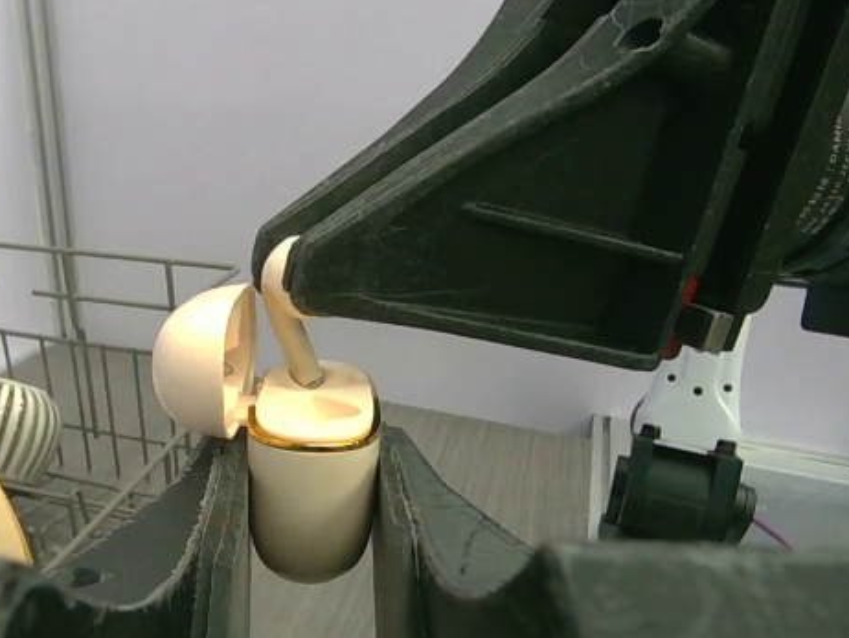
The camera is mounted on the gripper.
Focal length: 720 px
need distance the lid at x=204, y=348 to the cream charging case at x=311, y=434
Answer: They're about 0.9 inches apart.
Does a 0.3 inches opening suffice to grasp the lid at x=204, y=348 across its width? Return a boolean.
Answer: False
